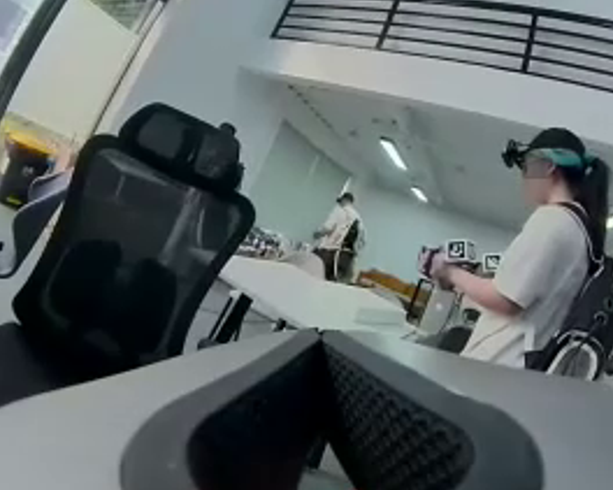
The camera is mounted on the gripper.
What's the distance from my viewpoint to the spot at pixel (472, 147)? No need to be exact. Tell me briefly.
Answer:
Looks like 405 centimeters.
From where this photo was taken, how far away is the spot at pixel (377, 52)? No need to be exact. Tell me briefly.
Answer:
308 centimeters, roughly.
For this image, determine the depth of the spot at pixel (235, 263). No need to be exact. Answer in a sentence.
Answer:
It's 134 centimeters away.
